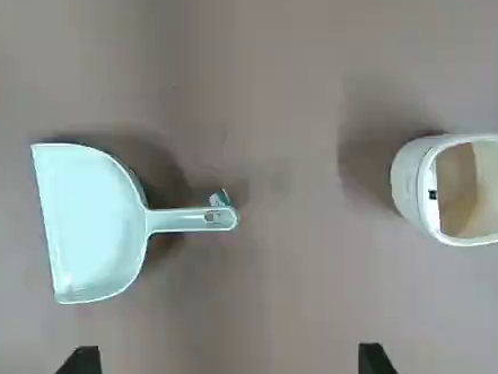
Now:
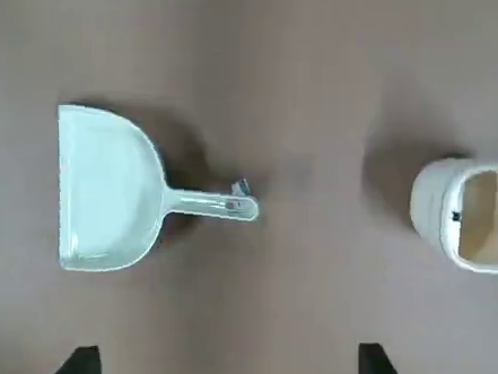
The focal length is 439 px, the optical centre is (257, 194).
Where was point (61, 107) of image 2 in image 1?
[34, 147]
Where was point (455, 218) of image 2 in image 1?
[432, 196]
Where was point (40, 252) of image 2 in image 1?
[35, 291]
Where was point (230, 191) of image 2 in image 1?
[209, 203]
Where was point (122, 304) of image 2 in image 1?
[123, 330]
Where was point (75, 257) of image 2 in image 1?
[69, 290]
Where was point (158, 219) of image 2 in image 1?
[143, 242]
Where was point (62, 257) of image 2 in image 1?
[57, 292]
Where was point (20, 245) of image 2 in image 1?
[15, 288]
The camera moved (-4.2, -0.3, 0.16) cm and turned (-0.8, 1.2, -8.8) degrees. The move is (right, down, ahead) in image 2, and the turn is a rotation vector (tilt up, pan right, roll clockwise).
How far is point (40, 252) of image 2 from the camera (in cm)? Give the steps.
Match in image 1: (35, 291)
Lens distortion: small
Corrected for the turn = (35, 291) rotated by (0.8, -1.2, 8.8) degrees = (12, 250)
Parallax in x = 12 - 40 = -28 px
Pixels from centre = 12 - 257 = -245 px
Depth = (focal length × move right - pixels from centre × move ahead) / parallax = (439 × (-4.2) - (-245) × 0.16) / (-28) = (-1843.8 - (-39.2)) / (-28) = -1804.6 / (-28) = 64.5 cm
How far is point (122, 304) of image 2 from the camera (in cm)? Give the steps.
Match in image 1: (123, 330)
Lens distortion: small
Corrected for the turn = (123, 330) rotated by (0.8, -1.2, 8.8) degrees = (95, 301)
Parallax in x = 95 - 122 = -27 px
Pixels from centre = 95 - 257 = -162 px
Depth = (focal length × move right - pixels from centre × move ahead) / parallax = (439 × (-4.2) - (-162) × 0.16) / (-27) = (-1843.8 - (-25.92)) / (-27) = -1817.88 / (-27) = 67.3 cm
